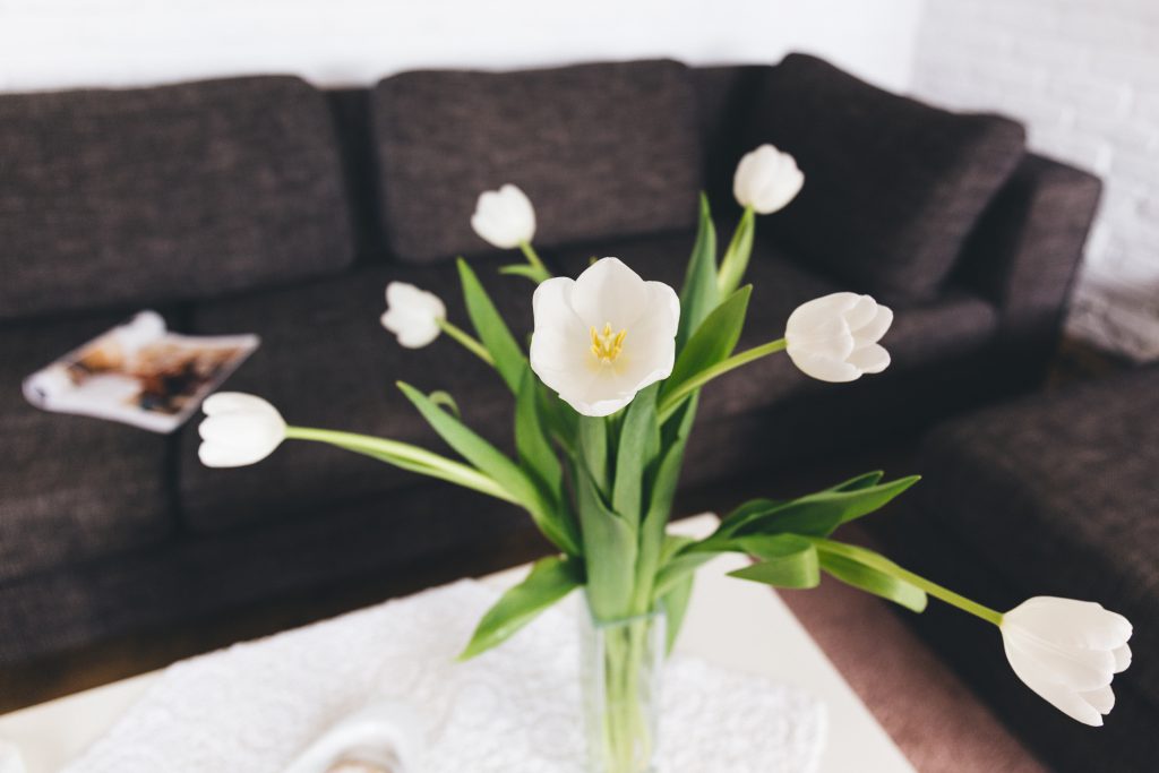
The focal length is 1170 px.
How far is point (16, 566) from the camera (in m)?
1.782
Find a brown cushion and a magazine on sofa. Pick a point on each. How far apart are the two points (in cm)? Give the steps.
Brown cushion: at (537, 149), depth: about 233.2 cm
Magazine on sofa: at (139, 374), depth: about 199.3 cm
Gap across the image: about 80.2 cm
Depth gap = 233.2 - 199.3 = 33.9 cm
Distance = sqrt(gap across the image^2 + depth gap^2) = sqrt(80.2^2 + 33.9^2) = 87.1 cm
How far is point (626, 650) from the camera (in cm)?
126.1
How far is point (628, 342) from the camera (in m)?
1.028
